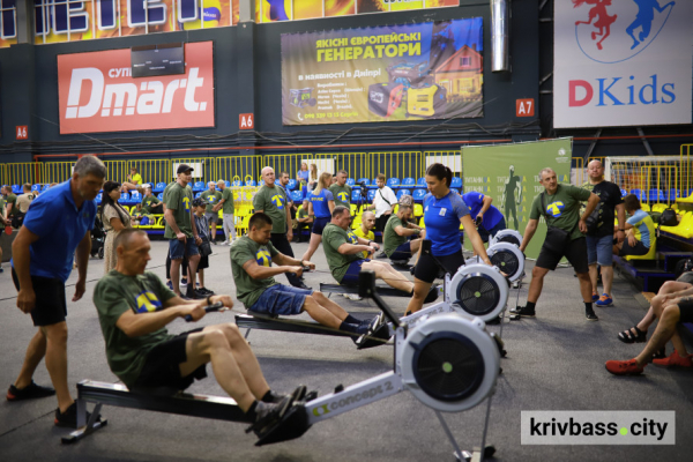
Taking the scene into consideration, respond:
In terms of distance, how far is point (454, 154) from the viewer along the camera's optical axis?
44.5 ft

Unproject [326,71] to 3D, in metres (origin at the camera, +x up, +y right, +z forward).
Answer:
(4.24, -0.54, 14.09)

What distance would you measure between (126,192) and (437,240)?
1302 centimetres

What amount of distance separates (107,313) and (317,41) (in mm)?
12928

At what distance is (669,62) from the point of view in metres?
11.7

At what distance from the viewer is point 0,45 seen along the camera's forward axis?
1677 cm

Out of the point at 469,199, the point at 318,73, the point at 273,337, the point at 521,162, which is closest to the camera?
the point at 273,337

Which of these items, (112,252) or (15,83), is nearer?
(112,252)

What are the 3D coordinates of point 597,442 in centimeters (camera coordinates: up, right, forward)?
(-106, 125, 265)

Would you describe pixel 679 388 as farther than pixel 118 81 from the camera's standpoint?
No

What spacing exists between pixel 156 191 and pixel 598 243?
1222cm

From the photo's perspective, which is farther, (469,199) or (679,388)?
(469,199)

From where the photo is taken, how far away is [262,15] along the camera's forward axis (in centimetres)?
1475

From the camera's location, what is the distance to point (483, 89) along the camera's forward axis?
13.2 m

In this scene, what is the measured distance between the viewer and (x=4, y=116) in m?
16.8

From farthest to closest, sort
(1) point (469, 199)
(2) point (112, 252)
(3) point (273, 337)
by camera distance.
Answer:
(1) point (469, 199) → (2) point (112, 252) → (3) point (273, 337)

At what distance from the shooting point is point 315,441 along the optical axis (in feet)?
8.79

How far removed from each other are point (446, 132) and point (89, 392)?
1203 cm

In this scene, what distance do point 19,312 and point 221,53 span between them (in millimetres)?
11067

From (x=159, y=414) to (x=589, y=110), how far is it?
12.1 metres

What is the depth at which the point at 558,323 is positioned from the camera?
4.97 meters

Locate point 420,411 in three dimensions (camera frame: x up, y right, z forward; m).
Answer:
(-1.02, 0.42, 3.01)

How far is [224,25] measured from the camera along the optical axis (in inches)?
587
